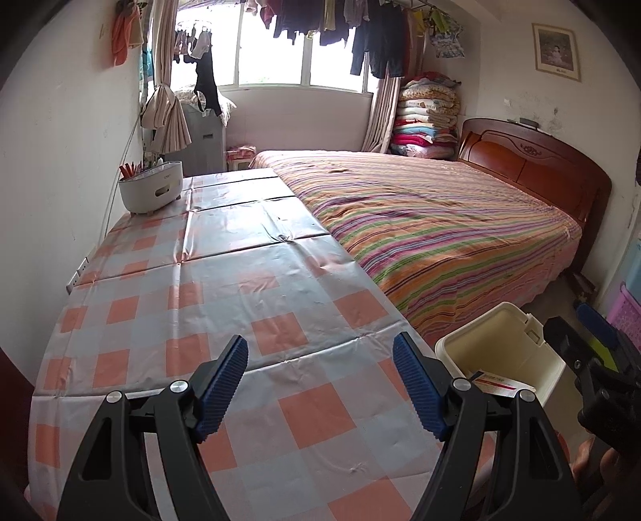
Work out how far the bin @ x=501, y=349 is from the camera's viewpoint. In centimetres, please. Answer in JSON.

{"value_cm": 34}

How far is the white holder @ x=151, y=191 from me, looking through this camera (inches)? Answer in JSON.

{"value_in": 21}

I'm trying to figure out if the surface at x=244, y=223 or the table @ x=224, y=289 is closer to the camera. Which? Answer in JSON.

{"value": "table @ x=224, y=289"}

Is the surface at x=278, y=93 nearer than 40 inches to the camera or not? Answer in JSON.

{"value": false}

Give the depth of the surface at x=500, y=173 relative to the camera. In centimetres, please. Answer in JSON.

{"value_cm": 166}

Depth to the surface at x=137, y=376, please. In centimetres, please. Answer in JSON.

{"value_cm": 20}

